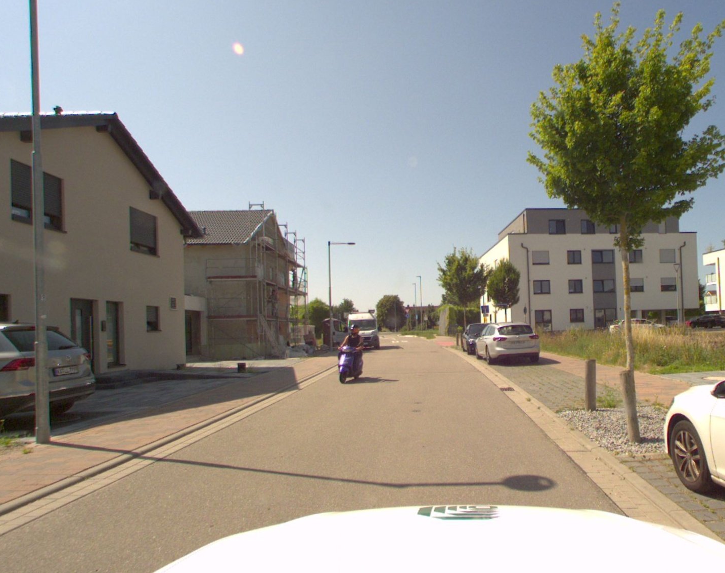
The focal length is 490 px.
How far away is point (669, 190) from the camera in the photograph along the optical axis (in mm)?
5989

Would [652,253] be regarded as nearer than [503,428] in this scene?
No

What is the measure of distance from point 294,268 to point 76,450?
103 feet

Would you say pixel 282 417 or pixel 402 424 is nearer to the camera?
pixel 402 424

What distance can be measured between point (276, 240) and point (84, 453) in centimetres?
2416

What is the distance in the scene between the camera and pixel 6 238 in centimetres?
1292

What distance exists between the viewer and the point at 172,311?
19614 mm

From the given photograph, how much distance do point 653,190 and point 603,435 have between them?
331 cm

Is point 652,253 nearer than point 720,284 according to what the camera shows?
Yes

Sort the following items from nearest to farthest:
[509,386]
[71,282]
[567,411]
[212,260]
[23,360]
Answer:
1. [567,411]
2. [23,360]
3. [509,386]
4. [71,282]
5. [212,260]

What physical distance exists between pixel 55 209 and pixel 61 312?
264cm

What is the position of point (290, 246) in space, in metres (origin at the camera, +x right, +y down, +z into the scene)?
(-4.32, -2.51, 33.73)

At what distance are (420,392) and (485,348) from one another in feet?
23.9

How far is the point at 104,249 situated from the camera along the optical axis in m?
16.2

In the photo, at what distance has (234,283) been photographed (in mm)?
27694

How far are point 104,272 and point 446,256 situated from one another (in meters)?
19.5

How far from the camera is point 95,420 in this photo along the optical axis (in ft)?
29.0

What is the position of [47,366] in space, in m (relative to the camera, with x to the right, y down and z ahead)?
(-4.71, 1.25, 8.52)

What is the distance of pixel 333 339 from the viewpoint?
32.3m

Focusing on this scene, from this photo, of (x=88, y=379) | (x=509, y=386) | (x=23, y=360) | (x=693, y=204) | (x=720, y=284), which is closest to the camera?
(x=693, y=204)

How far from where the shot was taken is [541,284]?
45.3 meters

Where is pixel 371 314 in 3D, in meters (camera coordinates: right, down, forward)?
(0.90, 1.88, 33.09)

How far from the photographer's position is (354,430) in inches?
284
